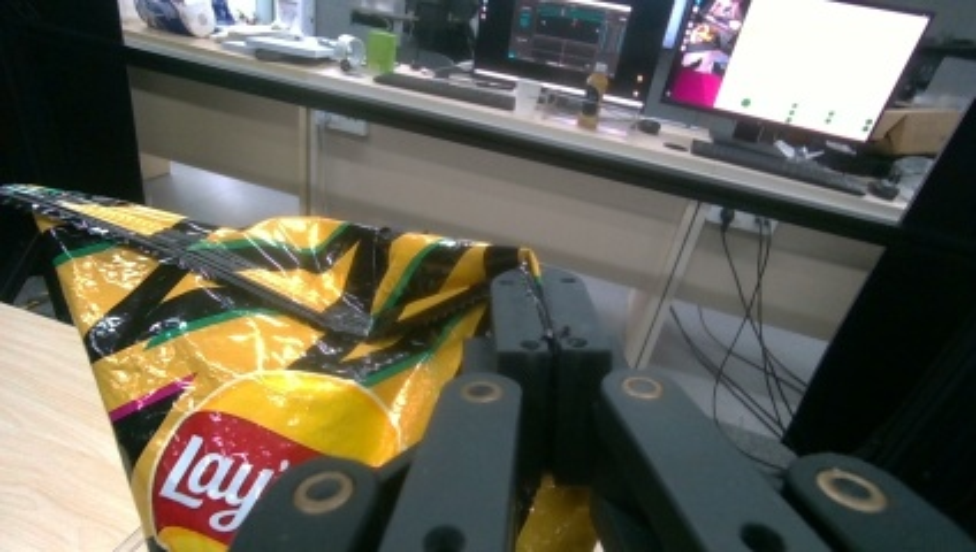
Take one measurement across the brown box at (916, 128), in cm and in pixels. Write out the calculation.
Real span ≈ 12.0 cm
Edge pixels: (916, 109), (916, 152)
Span in pixels = 152 - 109 = 43 px
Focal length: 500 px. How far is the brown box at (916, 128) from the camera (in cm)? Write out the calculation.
Depth = focal length * real span / span in pixels = 500 * 12.0 / 43 = 139.5 cm
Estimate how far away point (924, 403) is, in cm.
93.2
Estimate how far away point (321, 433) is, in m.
0.121
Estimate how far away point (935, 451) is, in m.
0.927
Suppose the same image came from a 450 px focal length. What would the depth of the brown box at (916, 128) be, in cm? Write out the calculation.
Depth = focal length * real span / span in pixels = 450 * 12.0 / 43 = 125.6 cm
